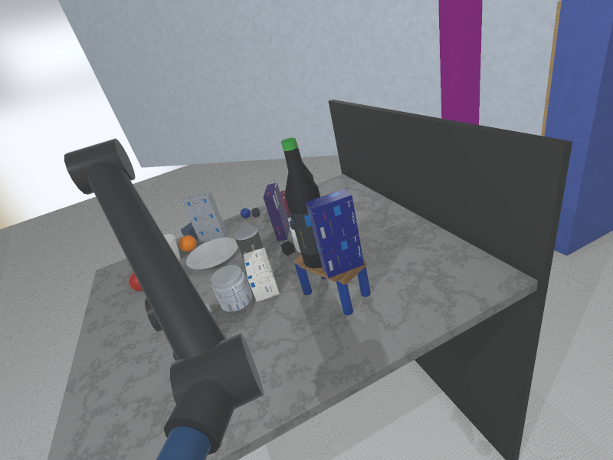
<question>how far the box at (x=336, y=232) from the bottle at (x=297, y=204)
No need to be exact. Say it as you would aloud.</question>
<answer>ten centimetres</answer>
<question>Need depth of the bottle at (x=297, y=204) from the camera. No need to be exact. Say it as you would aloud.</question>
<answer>seventy-three centimetres</answer>
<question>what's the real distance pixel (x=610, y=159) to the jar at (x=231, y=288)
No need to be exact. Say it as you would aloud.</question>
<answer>one hundred ninety-eight centimetres</answer>
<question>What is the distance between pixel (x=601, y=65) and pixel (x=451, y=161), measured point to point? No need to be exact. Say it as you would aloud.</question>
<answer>one hundred seventeen centimetres</answer>
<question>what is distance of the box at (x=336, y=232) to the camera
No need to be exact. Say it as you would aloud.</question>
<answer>seventy-two centimetres</answer>
